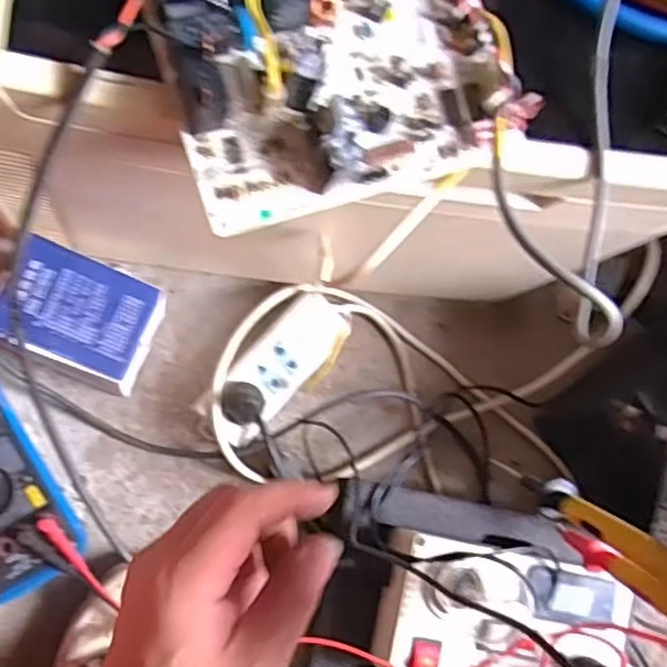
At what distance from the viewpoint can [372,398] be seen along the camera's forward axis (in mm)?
648

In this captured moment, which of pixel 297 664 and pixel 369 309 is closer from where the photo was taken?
pixel 297 664

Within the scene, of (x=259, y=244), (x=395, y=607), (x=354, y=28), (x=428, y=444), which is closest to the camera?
(x=354, y=28)

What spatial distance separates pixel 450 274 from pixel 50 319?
1.082ft

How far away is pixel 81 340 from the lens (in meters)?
0.513

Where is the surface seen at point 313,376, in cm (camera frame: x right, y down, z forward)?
(-1.9, 4.0, 60.2)

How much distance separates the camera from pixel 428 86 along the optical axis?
1.211 ft

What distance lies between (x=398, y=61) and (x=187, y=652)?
0.973ft

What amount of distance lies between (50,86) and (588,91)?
0.885ft

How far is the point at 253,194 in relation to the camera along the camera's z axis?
33.4 cm

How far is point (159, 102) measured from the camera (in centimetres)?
34.1

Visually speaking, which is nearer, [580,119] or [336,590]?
[580,119]

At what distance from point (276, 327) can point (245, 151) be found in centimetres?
28.0

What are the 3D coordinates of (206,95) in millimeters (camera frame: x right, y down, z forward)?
(-57, -102, 309)

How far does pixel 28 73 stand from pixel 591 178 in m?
0.291

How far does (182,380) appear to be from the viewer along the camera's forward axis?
1.998 feet

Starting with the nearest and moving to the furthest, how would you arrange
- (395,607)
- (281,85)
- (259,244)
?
(281,85), (395,607), (259,244)

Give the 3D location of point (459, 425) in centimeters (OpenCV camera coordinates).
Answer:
(11.9, 9.0, 66.4)

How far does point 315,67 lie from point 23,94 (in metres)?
0.140

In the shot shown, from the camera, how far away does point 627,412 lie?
0.579m

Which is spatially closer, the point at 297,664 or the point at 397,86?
the point at 397,86

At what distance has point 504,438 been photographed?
672 mm

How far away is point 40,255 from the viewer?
1.701 ft
